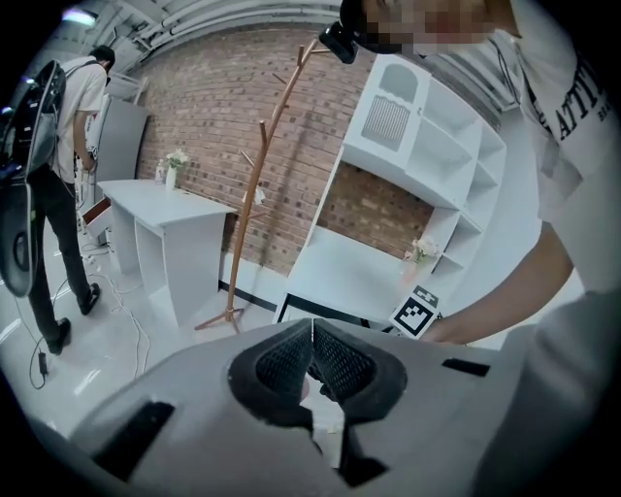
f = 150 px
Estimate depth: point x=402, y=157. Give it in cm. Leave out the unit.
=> 50.6
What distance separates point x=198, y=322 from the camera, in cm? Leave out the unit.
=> 80.9
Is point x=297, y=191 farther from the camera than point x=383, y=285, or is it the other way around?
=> point x=297, y=191
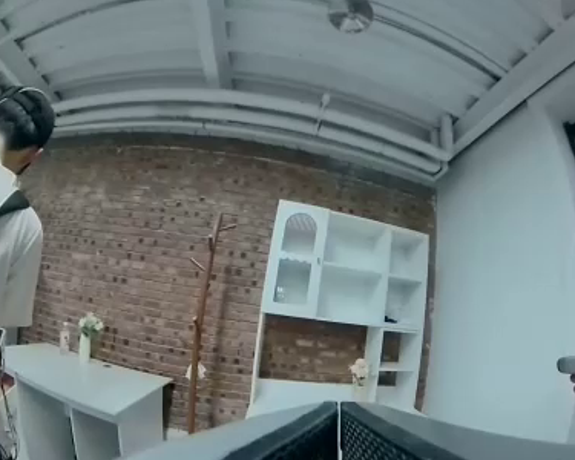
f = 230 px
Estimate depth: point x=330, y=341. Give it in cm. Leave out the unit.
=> 138.5
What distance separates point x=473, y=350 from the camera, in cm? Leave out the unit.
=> 101.7
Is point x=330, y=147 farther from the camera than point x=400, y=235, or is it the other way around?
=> point x=330, y=147
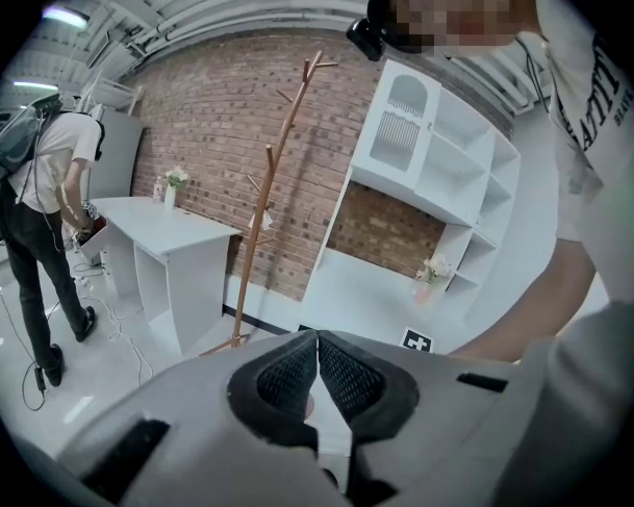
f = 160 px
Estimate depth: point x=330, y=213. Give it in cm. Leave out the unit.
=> 94.7
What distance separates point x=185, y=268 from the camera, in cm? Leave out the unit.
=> 60.3
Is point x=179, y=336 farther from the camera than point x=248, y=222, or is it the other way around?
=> point x=248, y=222
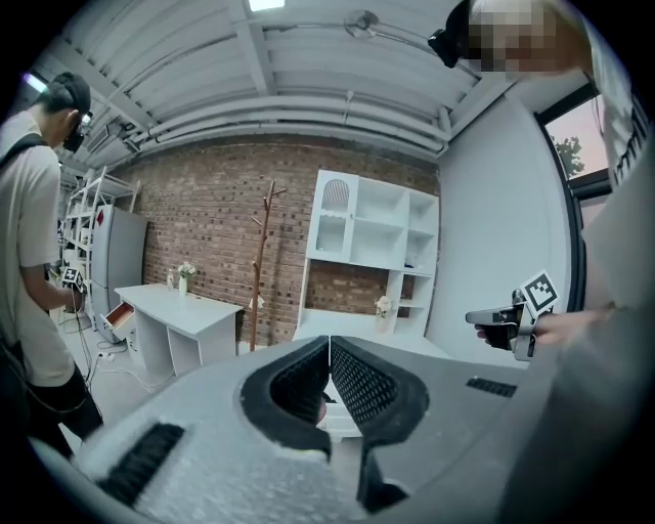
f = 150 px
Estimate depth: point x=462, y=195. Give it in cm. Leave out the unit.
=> 110.4
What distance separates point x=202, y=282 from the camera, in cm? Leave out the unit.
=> 127.6
